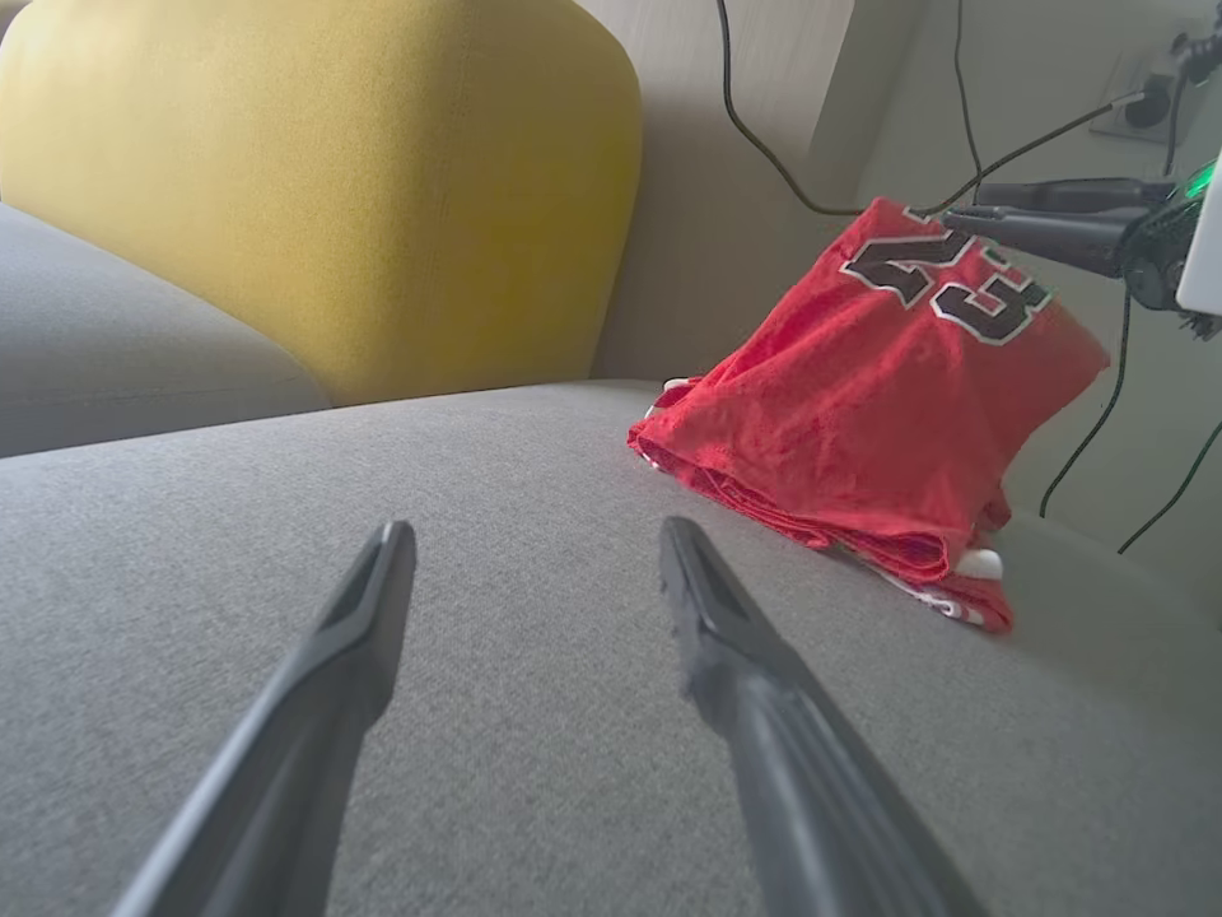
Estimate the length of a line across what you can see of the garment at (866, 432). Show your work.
True size ≈ 16.3 cm
Edge pixels: (810, 548), (964, 235)
Apparent size = √((964 − 810)² + (548 − 235)²) = 349 px
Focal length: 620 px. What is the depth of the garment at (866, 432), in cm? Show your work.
Distance = focal length × true size / apparent size = 620 × 16.3 / 349 = 29.0 cm
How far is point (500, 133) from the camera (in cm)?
49.8
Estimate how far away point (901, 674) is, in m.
0.201
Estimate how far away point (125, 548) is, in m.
0.178
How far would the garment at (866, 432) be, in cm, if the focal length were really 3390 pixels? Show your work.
Distance = focal length × true size / apparent size = 3390 × 16.3 / 349 = 158.3 cm
